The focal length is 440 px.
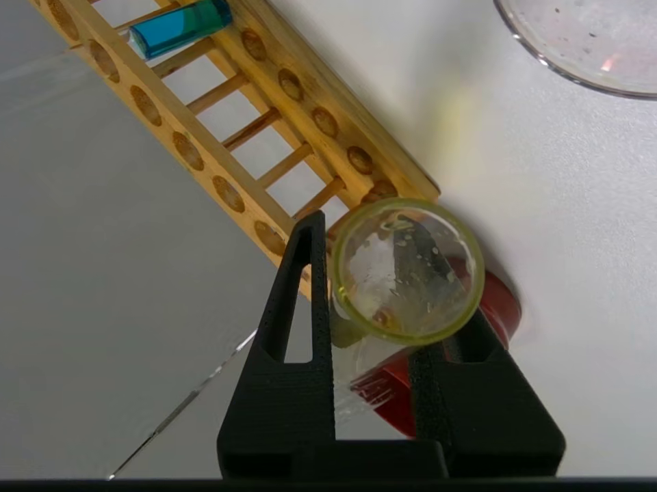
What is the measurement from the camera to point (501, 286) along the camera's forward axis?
261mm

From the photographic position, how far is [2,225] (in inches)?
14.19

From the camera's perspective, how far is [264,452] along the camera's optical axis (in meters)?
0.067

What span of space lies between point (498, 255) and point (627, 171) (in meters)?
0.089

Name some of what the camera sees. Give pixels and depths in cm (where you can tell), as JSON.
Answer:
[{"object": "tube", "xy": [404, 269]}, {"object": "dish", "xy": [629, 41], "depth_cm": 13.3}]

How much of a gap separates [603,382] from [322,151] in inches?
8.65

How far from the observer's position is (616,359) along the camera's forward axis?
0.805 ft

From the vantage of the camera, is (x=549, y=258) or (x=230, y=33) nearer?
(x=549, y=258)

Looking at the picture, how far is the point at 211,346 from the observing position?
1.300 ft

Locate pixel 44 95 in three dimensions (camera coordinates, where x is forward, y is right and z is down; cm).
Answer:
(39.7, -26.0, -13.8)

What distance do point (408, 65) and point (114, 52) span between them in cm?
13.6

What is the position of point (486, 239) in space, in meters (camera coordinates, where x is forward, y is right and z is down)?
(0.249, 0.089, -0.004)

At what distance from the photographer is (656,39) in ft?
0.441

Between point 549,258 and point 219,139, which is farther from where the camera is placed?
point 219,139

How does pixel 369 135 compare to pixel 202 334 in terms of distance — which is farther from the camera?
pixel 202 334

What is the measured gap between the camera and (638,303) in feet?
0.692

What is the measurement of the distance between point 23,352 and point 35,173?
0.500 ft

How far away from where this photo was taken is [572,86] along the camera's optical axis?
16.5 cm
